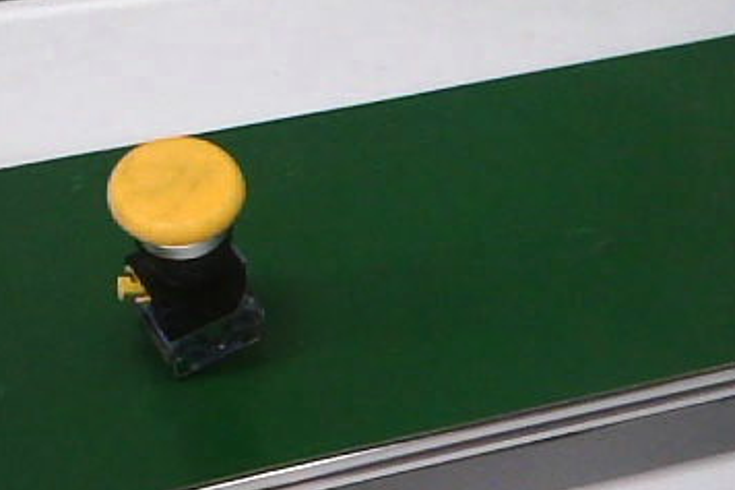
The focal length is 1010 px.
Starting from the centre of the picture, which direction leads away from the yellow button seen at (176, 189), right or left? right
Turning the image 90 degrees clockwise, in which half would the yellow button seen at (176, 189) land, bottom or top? top
